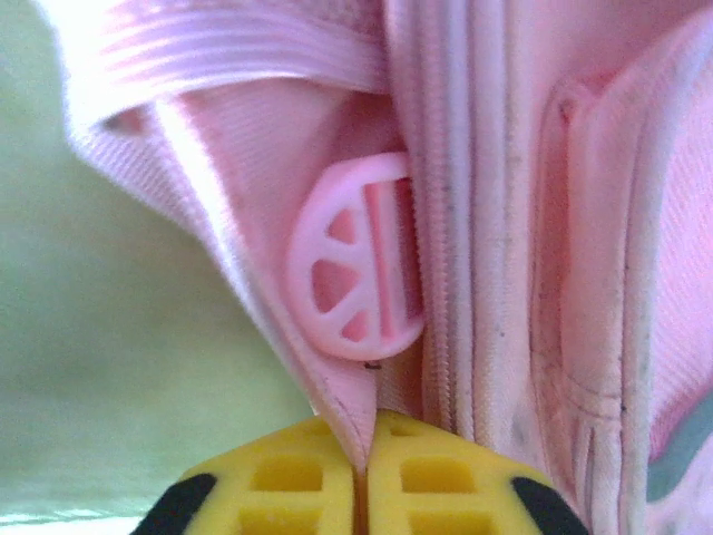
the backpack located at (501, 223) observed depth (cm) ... 7
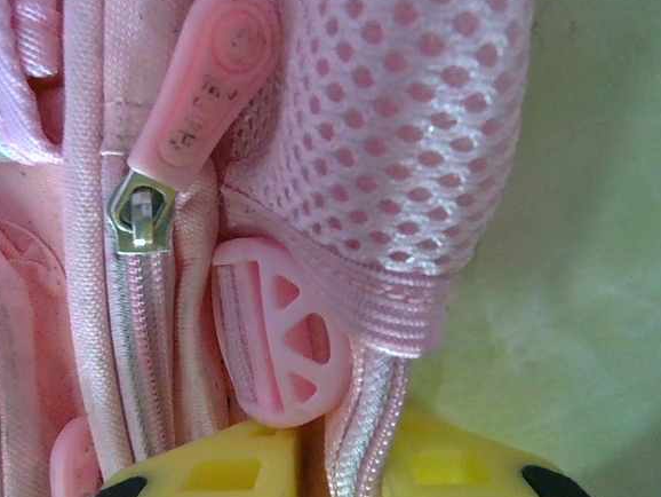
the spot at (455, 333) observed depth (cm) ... 9
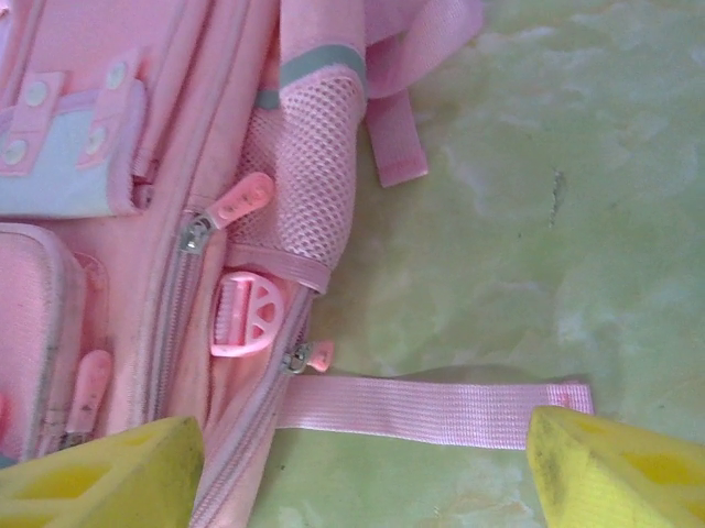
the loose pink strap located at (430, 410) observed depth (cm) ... 19
